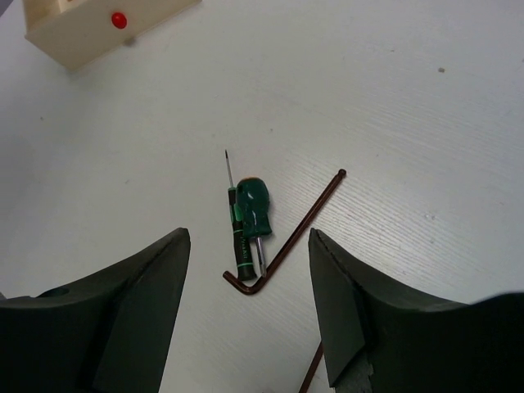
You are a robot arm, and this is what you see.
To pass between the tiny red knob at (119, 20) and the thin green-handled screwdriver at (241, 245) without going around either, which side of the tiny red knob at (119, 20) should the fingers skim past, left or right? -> right
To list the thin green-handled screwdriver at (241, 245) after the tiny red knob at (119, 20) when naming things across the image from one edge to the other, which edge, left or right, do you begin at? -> left
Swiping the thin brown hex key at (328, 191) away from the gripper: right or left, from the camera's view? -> right
